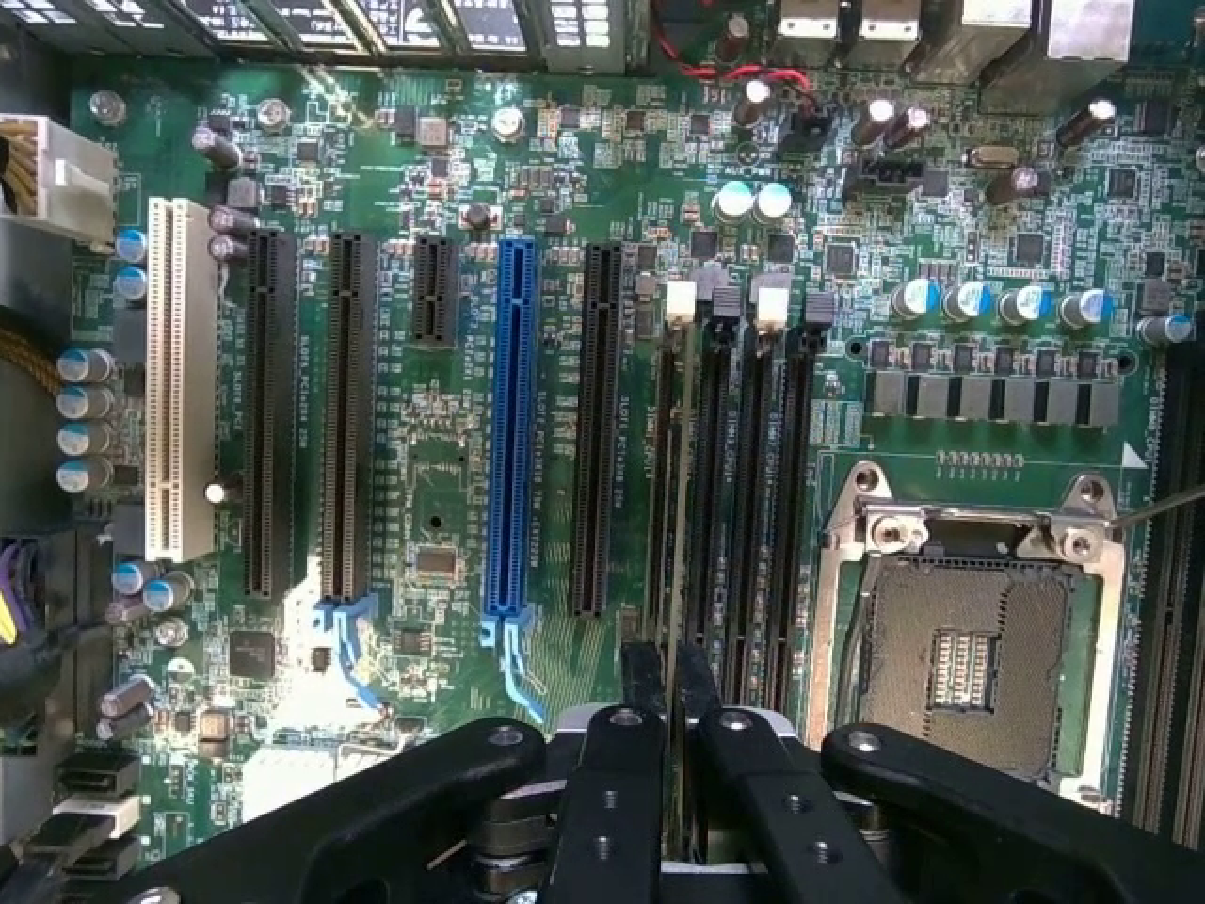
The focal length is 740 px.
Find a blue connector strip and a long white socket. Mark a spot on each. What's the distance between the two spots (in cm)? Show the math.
Blue connector strip: pixel (505, 434), depth ≈ 17.7 cm
Long white socket: pixel (176, 377), depth ≈ 17.2 cm
Gap across the image ≈ 7.8 cm
Depth gap = 17.7 − 17.2 = 0.5 cm
Total distance = √(gap across the image² + depth gap²) = √(7.8² + 0.5²) = 7.8 cm
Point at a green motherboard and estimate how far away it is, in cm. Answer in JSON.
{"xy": [443, 481], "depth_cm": 18.7}
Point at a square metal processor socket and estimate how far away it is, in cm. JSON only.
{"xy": [970, 650], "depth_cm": 18.5}
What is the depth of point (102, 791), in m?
0.187
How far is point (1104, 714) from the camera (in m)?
0.187
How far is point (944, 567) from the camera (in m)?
0.184
